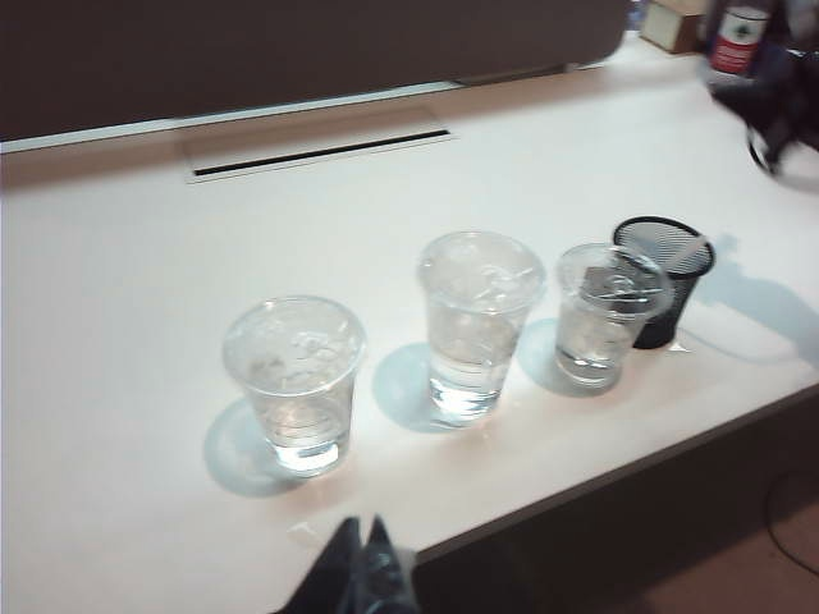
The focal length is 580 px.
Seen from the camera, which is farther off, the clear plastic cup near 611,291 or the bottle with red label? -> bottle with red label
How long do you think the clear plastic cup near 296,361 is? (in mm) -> 133
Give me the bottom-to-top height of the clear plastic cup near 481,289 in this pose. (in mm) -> 150
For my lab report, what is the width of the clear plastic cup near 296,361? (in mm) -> 85
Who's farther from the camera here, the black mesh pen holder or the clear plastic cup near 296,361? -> black mesh pen holder
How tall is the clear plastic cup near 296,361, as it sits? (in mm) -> 126
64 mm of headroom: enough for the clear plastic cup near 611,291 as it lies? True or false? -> False.
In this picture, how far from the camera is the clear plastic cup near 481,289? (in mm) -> 417
